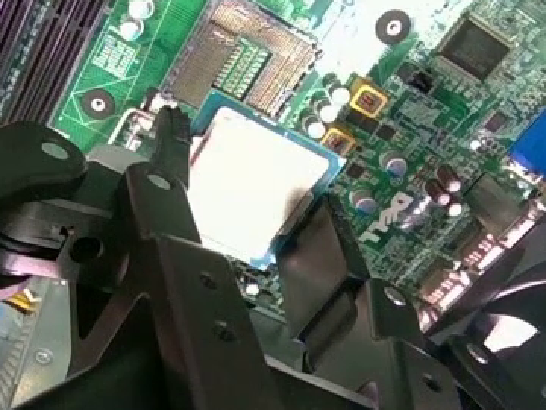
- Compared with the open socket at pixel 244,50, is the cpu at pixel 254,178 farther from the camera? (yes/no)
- no
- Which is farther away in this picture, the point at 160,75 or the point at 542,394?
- the point at 160,75
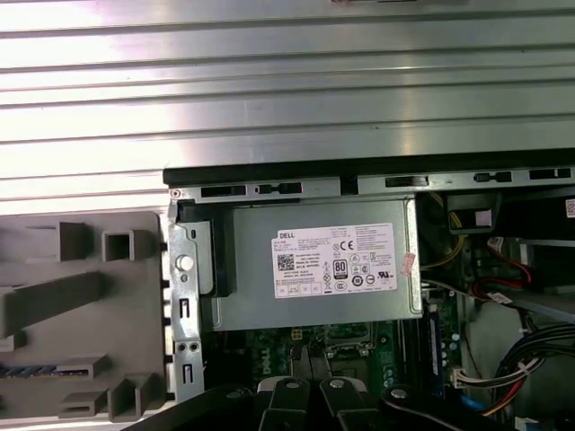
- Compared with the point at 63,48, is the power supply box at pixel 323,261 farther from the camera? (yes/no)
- no
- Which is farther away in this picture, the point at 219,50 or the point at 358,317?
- the point at 219,50
